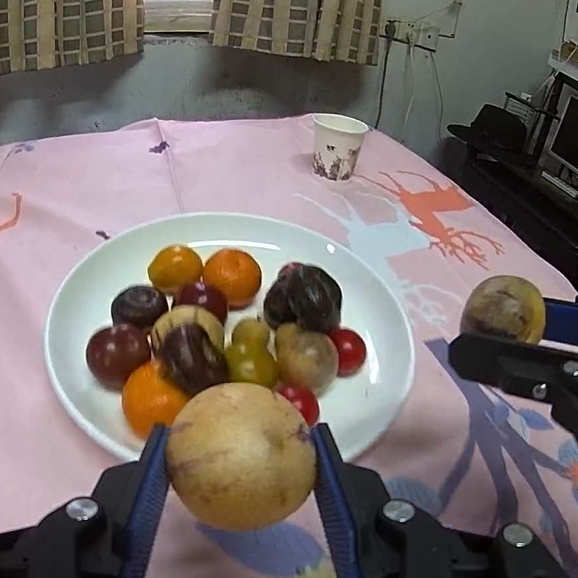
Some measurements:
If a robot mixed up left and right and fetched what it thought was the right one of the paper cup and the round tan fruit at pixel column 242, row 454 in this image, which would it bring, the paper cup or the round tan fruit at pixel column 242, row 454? the round tan fruit
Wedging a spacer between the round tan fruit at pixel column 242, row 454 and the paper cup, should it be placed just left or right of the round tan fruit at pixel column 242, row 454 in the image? right
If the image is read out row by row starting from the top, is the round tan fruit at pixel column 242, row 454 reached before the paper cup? no
